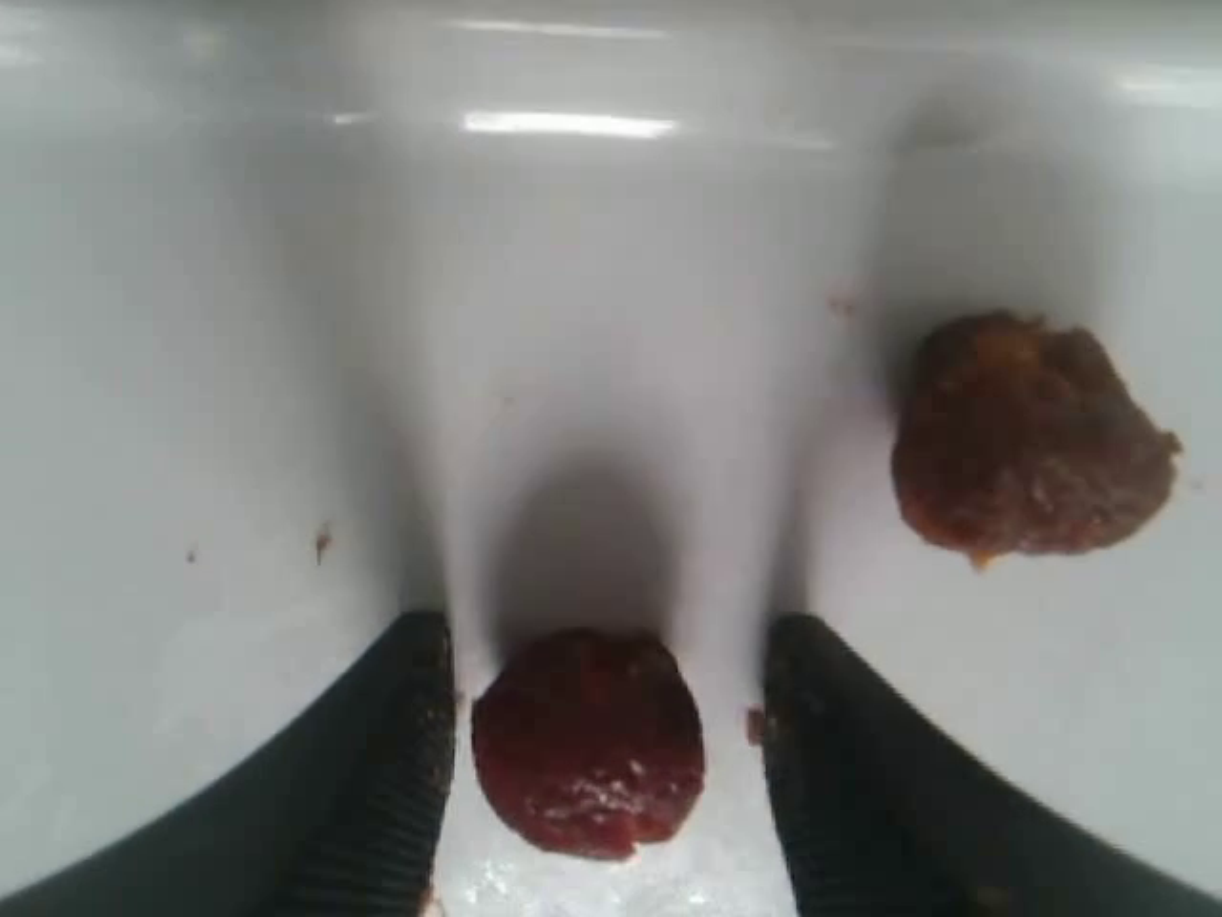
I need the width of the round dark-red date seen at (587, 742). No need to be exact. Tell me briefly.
Best guess: 3 cm.
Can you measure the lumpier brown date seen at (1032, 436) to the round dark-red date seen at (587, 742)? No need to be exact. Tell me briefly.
Just about 6 cm.
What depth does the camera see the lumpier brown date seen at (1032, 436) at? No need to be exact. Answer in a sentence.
It's 10 cm away.
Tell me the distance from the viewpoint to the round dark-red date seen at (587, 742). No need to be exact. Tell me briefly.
Close to 10 cm.
